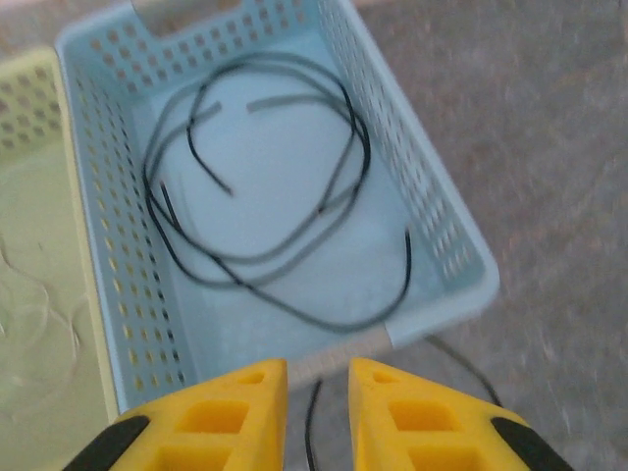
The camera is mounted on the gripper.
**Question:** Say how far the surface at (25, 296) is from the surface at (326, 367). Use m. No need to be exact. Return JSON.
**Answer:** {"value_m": 0.27}

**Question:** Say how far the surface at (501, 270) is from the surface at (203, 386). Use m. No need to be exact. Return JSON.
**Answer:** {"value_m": 0.25}

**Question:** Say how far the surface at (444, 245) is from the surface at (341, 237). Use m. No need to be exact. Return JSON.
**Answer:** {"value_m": 0.08}

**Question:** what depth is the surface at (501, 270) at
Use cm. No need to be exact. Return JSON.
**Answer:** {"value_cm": 27}

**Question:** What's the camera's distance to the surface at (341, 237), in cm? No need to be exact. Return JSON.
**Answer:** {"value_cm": 29}

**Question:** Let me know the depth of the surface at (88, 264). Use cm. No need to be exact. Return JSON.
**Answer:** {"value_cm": 22}

